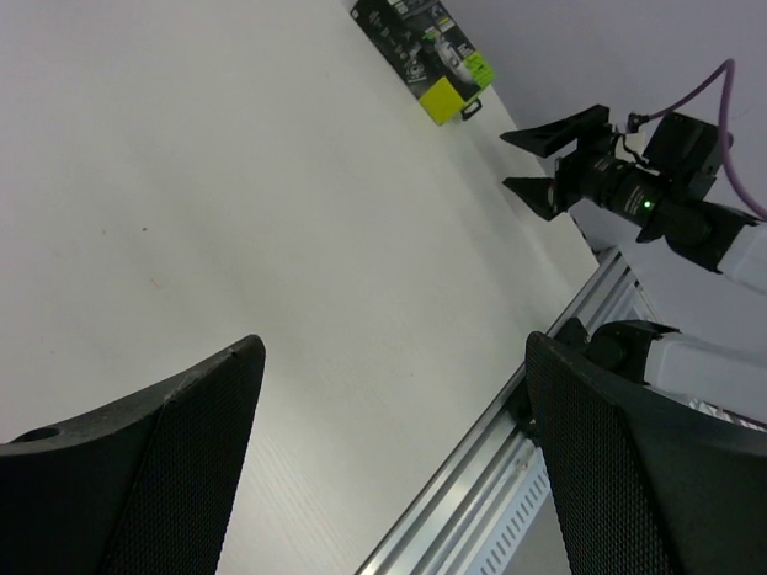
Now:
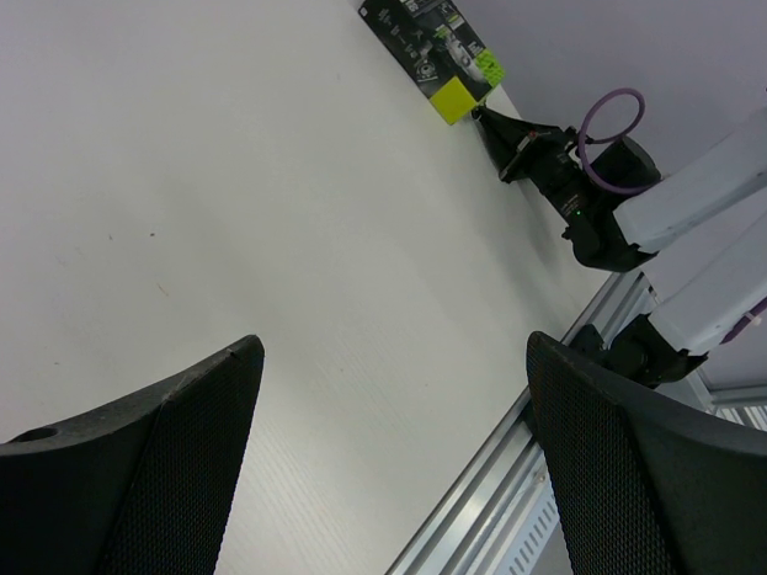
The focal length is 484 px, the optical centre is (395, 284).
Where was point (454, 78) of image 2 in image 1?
[443, 78]
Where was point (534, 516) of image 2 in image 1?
[517, 502]
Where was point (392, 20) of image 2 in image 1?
[382, 22]
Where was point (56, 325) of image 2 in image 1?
[57, 314]
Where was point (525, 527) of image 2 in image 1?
[507, 512]
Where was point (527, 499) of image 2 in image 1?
[510, 485]
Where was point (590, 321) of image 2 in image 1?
[575, 315]
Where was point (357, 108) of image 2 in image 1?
[348, 108]
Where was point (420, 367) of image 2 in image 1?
[407, 358]
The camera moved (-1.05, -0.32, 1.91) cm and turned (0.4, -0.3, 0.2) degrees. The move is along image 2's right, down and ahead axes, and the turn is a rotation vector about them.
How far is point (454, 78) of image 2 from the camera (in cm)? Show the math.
In image 1: (443, 78)
Lens distortion: small
Corrected for the turn = (443, 78) rotated by (-0.4, 0.3, -0.2) degrees = (445, 82)
Parallax in x = 445 − 454 = -9 px, too small to triangulate
Estimated depth ≈ 58.0 cm
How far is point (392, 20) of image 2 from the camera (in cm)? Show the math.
In image 1: (382, 22)
Lens distortion: small
Corrected for the turn = (382, 22) rotated by (-0.4, 0.3, -0.2) degrees = (384, 26)
Parallax in x = 384 − 392 = -8 px, too small to triangulate
Estimated depth ≈ 57.7 cm
